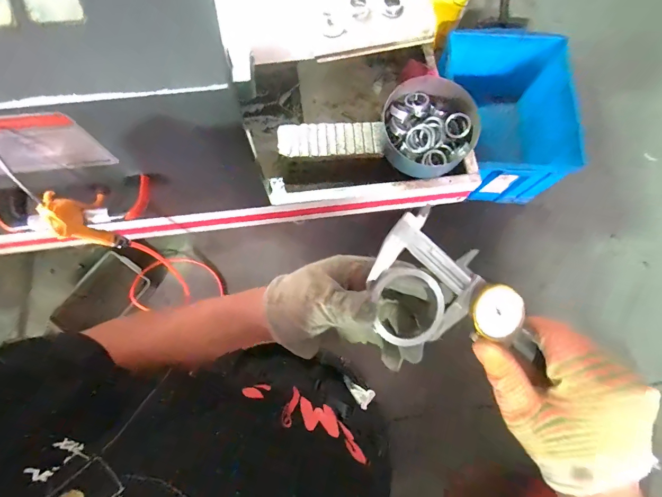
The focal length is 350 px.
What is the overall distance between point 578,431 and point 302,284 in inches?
7.89

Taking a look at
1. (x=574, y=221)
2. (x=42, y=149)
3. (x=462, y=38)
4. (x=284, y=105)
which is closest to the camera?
(x=42, y=149)

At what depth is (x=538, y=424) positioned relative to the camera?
228 mm

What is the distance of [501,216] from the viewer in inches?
65.26

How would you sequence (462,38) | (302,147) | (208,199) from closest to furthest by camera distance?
(208,199) < (302,147) < (462,38)

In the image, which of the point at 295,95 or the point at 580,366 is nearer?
the point at 580,366

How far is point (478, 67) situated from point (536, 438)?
1.55 meters

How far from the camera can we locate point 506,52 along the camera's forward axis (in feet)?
4.51

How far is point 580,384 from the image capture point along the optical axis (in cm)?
21.8

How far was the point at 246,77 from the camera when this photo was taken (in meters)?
0.70

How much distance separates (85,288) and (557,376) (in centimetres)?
156.9

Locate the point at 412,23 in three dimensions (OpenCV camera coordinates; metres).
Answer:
(0.173, -0.477, 0.743)

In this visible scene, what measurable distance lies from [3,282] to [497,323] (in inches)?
72.05

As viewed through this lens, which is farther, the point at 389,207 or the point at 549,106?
the point at 549,106

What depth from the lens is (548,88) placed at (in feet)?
4.55

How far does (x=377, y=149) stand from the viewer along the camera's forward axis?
0.78m

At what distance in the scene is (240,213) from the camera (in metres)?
0.72

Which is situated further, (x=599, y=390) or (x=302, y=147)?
(x=302, y=147)

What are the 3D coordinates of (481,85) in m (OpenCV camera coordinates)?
(0.636, -0.687, 1.480)

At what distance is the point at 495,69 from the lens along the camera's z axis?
4.682 feet

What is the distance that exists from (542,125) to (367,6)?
3.320 feet

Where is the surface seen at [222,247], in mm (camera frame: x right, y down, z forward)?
(-453, -6, 1467)

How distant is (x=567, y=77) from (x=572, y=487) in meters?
1.55
